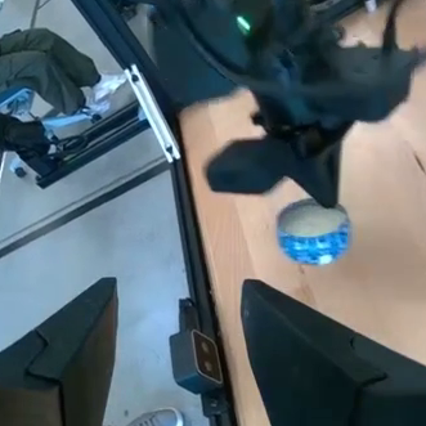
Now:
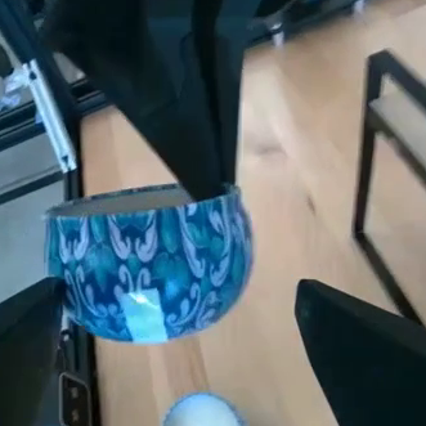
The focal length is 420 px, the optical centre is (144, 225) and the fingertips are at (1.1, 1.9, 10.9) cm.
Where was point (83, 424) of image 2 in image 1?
[215, 373]
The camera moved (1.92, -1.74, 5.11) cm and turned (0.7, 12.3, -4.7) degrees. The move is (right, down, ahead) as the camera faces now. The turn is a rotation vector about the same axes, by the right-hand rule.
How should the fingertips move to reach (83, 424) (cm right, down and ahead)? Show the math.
Same point in image 1: (215, 373)
Lens distortion: small
Corrected for the turn = (215, 373) rotated by (-0.7, -12.3, 4.7) degrees = (112, 379)
Shift in y = 379 - 424 = -45 px
Pixels from centre = 379 - 225 = 154 px
Depth = (focal length * move down - pixels from centre * move ahead) / shift = (420 * (-1.74) - 154 * 5.11) / (-45) = (-730.8 - 786.94) / (-45) = -1517.74 / (-45) = 33.7 cm
Right of the camera = (x - centre x) * depth / focal length = (83 - 144) * 33.7 / 420 = -4.9 cm
Down from the camera = (y - centre y) * depth / focal length = (424 - 225) * 33.7 / 420 = 16.0 cm
From the fingertips = (right, down, depth) - fingertips = (-4.9, 16.0, 33.7) - (1.1, 1.9, 10.9) = (-6.0, 14.1, 22.8) cm
Between the fingers? no
